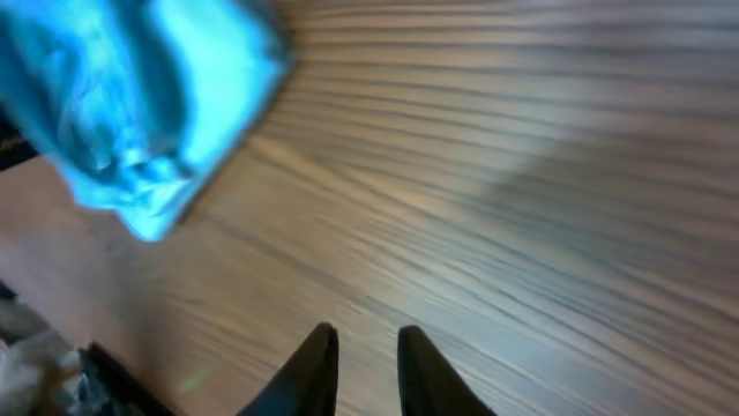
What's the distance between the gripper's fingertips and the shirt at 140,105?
about 19.0cm
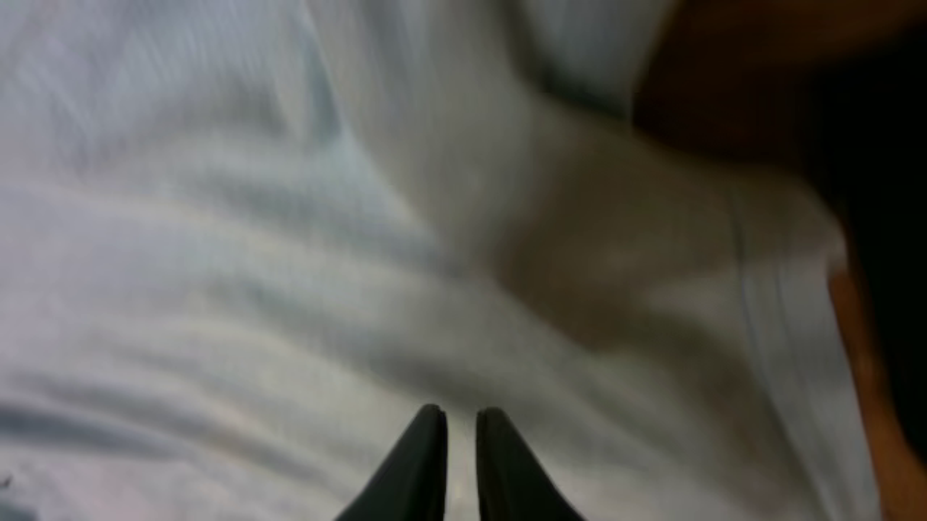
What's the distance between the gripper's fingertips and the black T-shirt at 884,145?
about 9.2cm
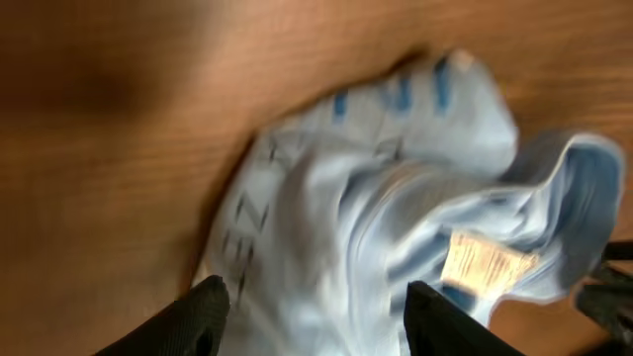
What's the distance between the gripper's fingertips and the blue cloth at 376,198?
about 6.2cm
